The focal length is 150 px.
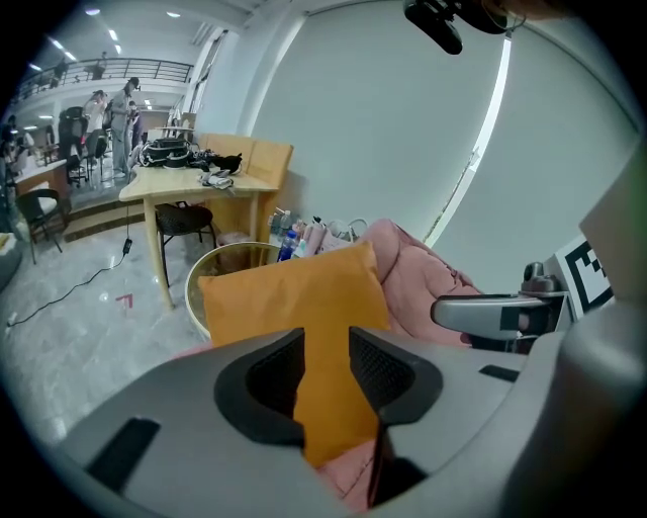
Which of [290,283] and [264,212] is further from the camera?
[264,212]

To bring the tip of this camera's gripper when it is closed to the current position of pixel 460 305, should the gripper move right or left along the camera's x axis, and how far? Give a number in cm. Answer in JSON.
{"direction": "right", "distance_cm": 11.0}

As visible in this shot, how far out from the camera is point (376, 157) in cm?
72.8

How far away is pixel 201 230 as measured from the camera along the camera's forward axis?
0.866m

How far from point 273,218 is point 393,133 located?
866mm

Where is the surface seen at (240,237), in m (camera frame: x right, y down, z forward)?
(-0.578, -0.139, 0.952)

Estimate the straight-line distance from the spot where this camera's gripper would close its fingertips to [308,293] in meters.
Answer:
0.147

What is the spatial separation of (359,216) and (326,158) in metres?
0.433

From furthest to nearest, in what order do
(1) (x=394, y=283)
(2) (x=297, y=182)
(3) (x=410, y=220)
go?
(2) (x=297, y=182) → (3) (x=410, y=220) → (1) (x=394, y=283)

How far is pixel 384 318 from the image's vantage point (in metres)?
0.286

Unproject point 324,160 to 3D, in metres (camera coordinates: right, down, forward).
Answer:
(-0.008, -0.628, 0.886)

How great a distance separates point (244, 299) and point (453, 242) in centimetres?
83.0

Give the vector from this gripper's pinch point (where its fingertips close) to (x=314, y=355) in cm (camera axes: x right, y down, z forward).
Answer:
(-2.5, 10.4, 11.0)

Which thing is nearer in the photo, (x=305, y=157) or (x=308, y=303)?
(x=308, y=303)

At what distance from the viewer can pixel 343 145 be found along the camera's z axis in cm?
79.3

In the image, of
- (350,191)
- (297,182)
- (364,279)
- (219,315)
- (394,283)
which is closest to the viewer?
(219,315)

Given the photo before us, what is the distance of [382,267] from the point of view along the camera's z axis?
1.404ft

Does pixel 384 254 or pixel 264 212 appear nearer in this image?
pixel 384 254

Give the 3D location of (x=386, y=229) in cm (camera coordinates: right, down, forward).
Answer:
(19.1, -8.9, 45.1)

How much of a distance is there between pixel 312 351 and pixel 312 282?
115 mm

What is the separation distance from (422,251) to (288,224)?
763mm

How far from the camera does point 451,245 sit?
0.599 meters

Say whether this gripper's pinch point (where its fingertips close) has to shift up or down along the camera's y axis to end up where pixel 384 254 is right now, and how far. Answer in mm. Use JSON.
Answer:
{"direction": "up", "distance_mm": 63}

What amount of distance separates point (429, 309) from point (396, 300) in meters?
0.093

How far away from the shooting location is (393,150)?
667mm

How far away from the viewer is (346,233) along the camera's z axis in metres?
0.895

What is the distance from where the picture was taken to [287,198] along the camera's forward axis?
3.692 ft
